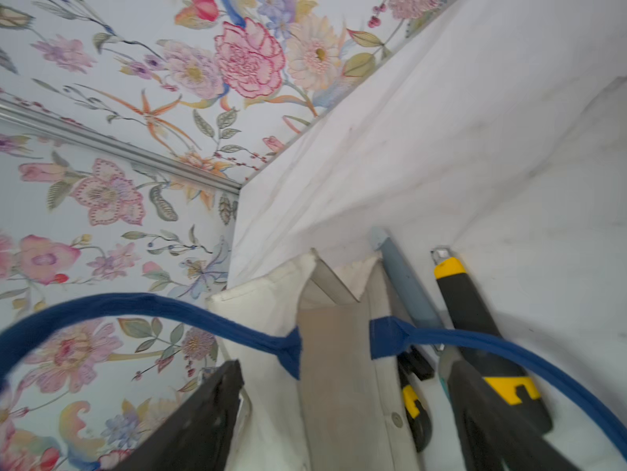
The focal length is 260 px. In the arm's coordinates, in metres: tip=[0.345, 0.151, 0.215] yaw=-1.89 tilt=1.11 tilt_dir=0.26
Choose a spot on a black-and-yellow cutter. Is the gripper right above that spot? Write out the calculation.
Black-and-yellow cutter: at (473, 316)
Spot straight below the gripper: (510, 361)
Gap right in the picture ~ -0.028 m
Gap up in the picture ~ 0.034 m
Picture right, in the arm's axes = (cos(yaw), sin(yaw)) = (cos(-1.89), sin(-1.89)) = (-0.314, -0.949)
Picture up, in the arm's axes = (-sin(yaw), cos(yaw)) = (0.949, -0.314)
Move = gap right * picture right + gap up * picture up = -0.028 * (-0.314, -0.949) + 0.034 * (0.949, -0.314) = (0.041, 0.016) m
Goal = tip + move = (0.345, 0.151) + (0.041, 0.016) = (0.386, 0.167) m
Distance to move = sqrt(0.041**2 + 0.016**2) = 0.044 m
Lined up (within 0.02 m)? 0.044 >= 0.02, so no
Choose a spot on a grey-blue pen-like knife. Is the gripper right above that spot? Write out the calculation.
Grey-blue pen-like knife: at (404, 283)
Spot straight below the gripper: (510, 361)
Gap right in the picture ~ -0.102 m
Gap up in the picture ~ 0.072 m
Picture right, in the arm's axes = (cos(yaw), sin(yaw)) = (cos(-1.89), sin(-1.89)) = (-0.314, -0.949)
Picture up, in the arm's axes = (-sin(yaw), cos(yaw)) = (0.949, -0.314)
Move = gap right * picture right + gap up * picture up = -0.102 * (-0.314, -0.949) + 0.072 * (0.949, -0.314) = (0.100, 0.074) m
Goal = tip + move = (0.345, 0.151) + (0.100, 0.074) = (0.445, 0.225) m
Distance to move = sqrt(0.100**2 + 0.074**2) = 0.124 m
Lined up (within 0.02 m)? 0.124 >= 0.02, so no
